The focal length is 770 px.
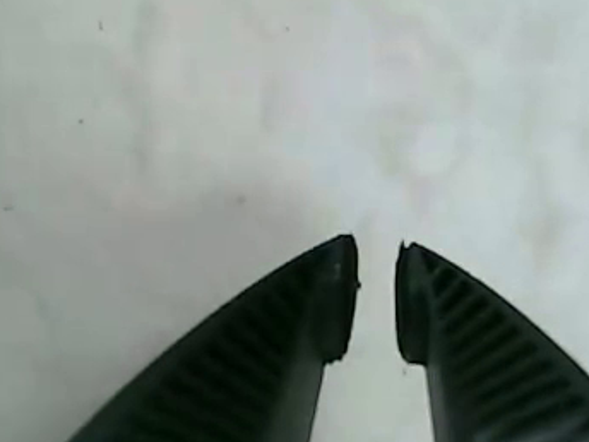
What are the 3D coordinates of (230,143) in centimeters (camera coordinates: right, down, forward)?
(-1.4, -1.7, 17.3)

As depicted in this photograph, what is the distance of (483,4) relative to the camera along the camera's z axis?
0.606ft

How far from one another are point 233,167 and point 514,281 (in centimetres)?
6.8

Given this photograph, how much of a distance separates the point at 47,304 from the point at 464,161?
0.094 meters

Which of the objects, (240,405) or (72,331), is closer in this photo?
(240,405)

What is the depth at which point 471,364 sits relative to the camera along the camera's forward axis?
0.343 feet

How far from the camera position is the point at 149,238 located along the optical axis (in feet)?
0.549

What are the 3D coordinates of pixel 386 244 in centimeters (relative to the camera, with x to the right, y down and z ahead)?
(2.0, 0.5, 17.1)

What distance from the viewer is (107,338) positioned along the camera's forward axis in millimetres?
161

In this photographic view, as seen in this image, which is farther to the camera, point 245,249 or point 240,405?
point 245,249

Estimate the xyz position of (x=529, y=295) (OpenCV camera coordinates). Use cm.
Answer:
(5.3, 1.7, 17.1)

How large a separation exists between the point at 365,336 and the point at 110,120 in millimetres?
71

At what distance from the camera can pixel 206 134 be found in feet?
0.566

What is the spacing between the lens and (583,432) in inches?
3.57

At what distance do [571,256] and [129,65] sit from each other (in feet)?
0.355

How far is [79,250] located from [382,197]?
64 mm

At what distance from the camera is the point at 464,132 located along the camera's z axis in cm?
17.8

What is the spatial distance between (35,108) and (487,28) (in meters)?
0.104

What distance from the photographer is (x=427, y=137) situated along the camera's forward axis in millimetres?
177

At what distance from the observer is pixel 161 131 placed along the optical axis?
0.564 feet
